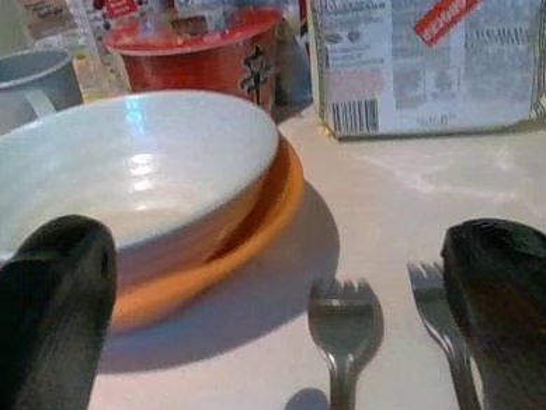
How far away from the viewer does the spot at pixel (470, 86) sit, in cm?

35.6 centimetres

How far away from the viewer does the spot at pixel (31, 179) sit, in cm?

29.1 centimetres

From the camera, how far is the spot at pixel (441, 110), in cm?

36.7 centimetres

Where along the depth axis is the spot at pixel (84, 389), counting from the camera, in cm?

8.4 centimetres

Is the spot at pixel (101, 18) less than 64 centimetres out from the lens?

yes

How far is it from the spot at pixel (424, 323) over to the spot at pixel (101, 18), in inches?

15.1 inches

